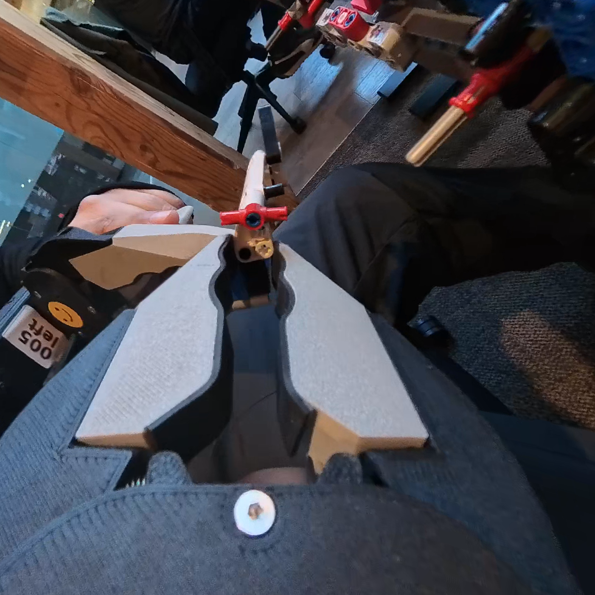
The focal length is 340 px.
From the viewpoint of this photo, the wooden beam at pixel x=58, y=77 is 78.1 centimetres away.
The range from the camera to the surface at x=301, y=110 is 154.4 centimetres.
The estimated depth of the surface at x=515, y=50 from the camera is 7.8 centimetres.
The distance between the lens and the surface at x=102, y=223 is 19.9 centimetres.
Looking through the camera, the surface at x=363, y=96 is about 124.0 centimetres away.
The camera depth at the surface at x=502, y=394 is 70.6 centimetres.
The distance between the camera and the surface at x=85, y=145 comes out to 349.8 centimetres.
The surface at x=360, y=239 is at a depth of 38.0 centimetres.
